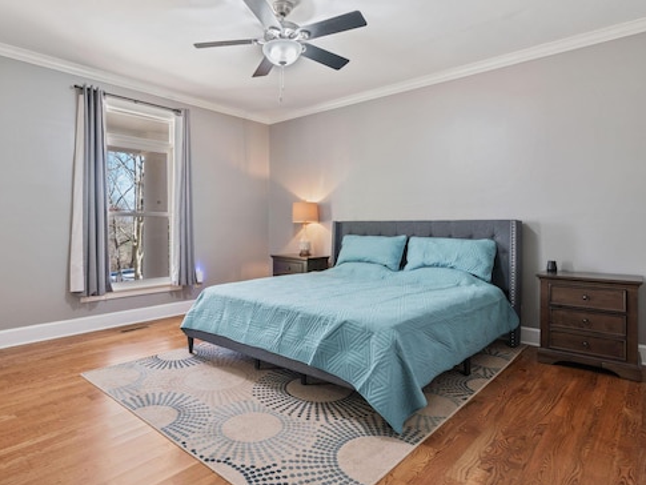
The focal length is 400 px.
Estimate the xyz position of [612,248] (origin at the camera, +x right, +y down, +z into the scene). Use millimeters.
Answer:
(2327, 42, 3437)

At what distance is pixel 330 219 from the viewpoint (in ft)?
17.3

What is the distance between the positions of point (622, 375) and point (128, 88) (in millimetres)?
5182

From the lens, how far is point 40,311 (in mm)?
3702

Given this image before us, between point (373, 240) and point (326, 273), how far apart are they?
2.08 ft

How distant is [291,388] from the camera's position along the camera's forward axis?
107 inches

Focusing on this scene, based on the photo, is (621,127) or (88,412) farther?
(621,127)

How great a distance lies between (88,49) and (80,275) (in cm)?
214

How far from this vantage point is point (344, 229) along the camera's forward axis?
5012mm

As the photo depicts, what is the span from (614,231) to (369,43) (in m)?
2.54

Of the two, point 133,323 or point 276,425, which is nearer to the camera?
point 276,425

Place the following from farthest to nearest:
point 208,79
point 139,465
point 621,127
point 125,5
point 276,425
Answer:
point 208,79 → point 621,127 → point 125,5 → point 276,425 → point 139,465

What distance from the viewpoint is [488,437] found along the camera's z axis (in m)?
2.16

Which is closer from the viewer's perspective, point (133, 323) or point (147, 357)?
point (147, 357)

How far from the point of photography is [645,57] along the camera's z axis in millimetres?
3292

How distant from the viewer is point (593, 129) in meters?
3.49

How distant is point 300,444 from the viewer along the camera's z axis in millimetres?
2026

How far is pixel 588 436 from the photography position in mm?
2199

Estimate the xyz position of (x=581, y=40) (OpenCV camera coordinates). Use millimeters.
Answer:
(2159, -1702, 3495)

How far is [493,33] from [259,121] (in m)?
3.37

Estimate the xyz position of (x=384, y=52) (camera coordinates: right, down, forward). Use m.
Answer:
(0.55, -1.75, 3.70)

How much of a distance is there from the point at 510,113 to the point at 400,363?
283cm

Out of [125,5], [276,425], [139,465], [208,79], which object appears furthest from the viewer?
[208,79]
